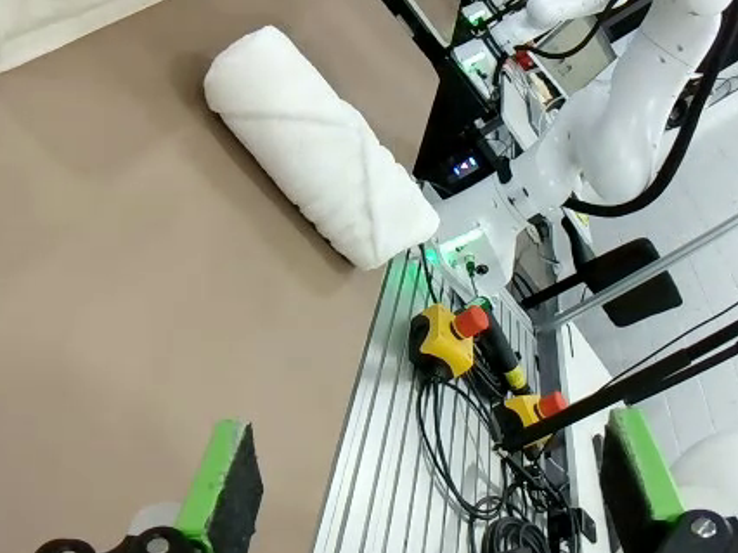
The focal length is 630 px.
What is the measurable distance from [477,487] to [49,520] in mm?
650

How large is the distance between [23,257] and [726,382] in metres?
2.511

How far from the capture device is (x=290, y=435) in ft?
1.230

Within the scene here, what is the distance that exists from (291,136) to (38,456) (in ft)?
0.966

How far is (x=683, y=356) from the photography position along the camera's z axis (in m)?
0.692

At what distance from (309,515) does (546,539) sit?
1.915 feet

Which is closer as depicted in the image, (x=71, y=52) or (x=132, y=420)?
(x=132, y=420)

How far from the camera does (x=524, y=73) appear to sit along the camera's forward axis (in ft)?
8.351

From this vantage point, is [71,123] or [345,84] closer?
[71,123]

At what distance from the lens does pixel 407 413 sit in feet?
2.477

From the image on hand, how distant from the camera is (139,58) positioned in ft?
1.411

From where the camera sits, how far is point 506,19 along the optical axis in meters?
2.071

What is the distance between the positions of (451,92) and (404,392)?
4.748 feet

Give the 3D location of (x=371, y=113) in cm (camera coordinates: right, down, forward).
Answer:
(0.2, -19.6, 73.9)

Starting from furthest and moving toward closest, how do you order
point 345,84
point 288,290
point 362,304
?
point 345,84 → point 362,304 → point 288,290

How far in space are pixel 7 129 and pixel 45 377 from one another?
0.468ft

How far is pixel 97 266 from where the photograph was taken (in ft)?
1.046

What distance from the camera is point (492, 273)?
107.1 cm

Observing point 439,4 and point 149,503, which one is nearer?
point 149,503

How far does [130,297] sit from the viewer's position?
329mm

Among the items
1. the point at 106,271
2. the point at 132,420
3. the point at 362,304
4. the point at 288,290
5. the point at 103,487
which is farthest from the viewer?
the point at 362,304

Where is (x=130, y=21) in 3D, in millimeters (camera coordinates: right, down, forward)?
(-189, -196, 440)

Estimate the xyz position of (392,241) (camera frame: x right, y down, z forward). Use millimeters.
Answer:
(18, -27, 492)
